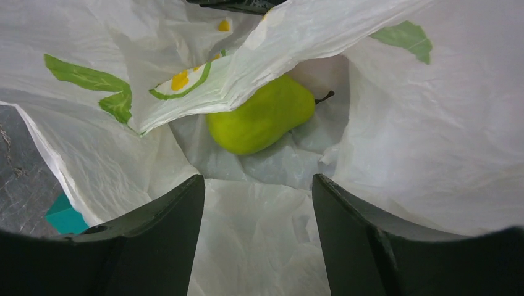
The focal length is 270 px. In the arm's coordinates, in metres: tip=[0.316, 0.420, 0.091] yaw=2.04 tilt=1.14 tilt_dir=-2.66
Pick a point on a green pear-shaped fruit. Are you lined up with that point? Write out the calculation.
Green pear-shaped fruit: pixel (246, 129)
Going straight down, the gripper lands at: (262, 192)
Offset right in the picture ≈ -0.009 m
Offset up in the picture ≈ 0.037 m
Picture right, in the arm's axes = (cos(yaw), sin(yaw)) = (cos(2.04), sin(2.04)) = (-0.452, 0.892)
Picture up, in the arm's axes = (-sin(yaw), cos(yaw)) = (-0.892, -0.452)
Move = offset right × picture right + offset up × picture up = -0.009 × (-0.452, 0.892) + 0.037 × (-0.892, -0.452) = (-0.029, -0.025) m
Target = tip + move = (0.316, 0.420) + (-0.029, -0.025) = (0.287, 0.395) m
Length of the move = √((-0.029)² + (-0.025)²) = 0.038 m
Lined up (within 0.02 m)? 0.038 ≥ 0.02, so no
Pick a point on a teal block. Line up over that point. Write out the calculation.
Teal block: pixel (64, 218)
Going straight down, the gripper lands at: (262, 192)
Offset right in the picture ≈ -0.158 m
Offset up in the picture ≈ -0.022 m
Picture right, in the arm's axes = (cos(yaw), sin(yaw)) = (cos(2.04), sin(2.04)) = (-0.452, 0.892)
Picture up, in the arm's axes = (-sin(yaw), cos(yaw)) = (-0.892, -0.452)
Move = offset right × picture right + offset up × picture up = -0.158 × (-0.452, 0.892) + (-0.022) × (-0.892, -0.452) = (0.091, -0.131) m
Target = tip + move = (0.316, 0.420) + (0.091, -0.131) = (0.407, 0.289) m
Length of the move = √(0.091² + (-0.131)²) = 0.160 m
Lined up before moving (within 0.02 m)? 0.160 ≥ 0.02, so no
